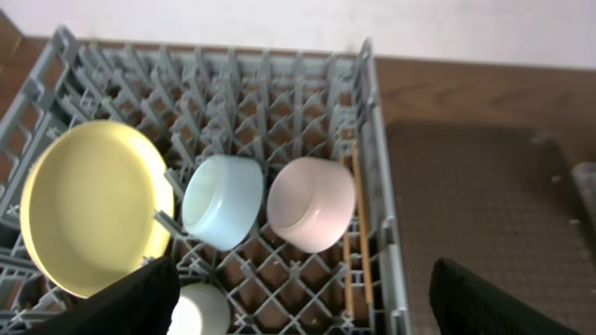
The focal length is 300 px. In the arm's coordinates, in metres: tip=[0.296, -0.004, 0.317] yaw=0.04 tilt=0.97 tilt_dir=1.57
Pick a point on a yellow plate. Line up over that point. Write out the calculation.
Yellow plate: at (98, 189)
Going straight down, the gripper lands at: (284, 320)
Gap right in the image ≈ -0.206 m
Gap up in the image ≈ 0.119 m
Image right, in the arm's axes = (cos(yaw), sin(yaw)) = (cos(0.04), sin(0.04)) = (0.999, 0.040)
Image up, in the arm's axes = (-sin(yaw), cos(yaw)) = (-0.040, 0.999)
Move = gap right × image right + gap up × image up = -0.206 × (0.999, 0.040) + 0.119 × (-0.040, 0.999) = (-0.211, 0.111) m
Goal = tip + move = (0.296, -0.004) + (-0.211, 0.111) = (0.085, 0.107) m
Length of the move = √((-0.211)² + 0.111²) = 0.238 m
Already lined up (within 0.02 m)? 0.238 ≥ 0.02, so no
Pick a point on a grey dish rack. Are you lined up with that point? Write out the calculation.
Grey dish rack: at (274, 107)
Going straight down, the gripper lands at: (284, 320)
Gap right in the image ≈ -0.028 m
Gap up in the image ≈ 0.323 m
Image right, in the arm's axes = (cos(yaw), sin(yaw)) = (cos(0.04), sin(0.04)) = (0.999, 0.040)
Image up, in the arm's axes = (-sin(yaw), cos(yaw)) = (-0.040, 0.999)
Move = gap right × image right + gap up × image up = -0.028 × (0.999, 0.040) + 0.323 × (-0.040, 0.999) = (-0.041, 0.322) m
Goal = tip + move = (0.296, -0.004) + (-0.041, 0.322) = (0.255, 0.318) m
Length of the move = √((-0.041)² + 0.322²) = 0.325 m
Lined up (within 0.02 m)? 0.325 ≥ 0.02, so no
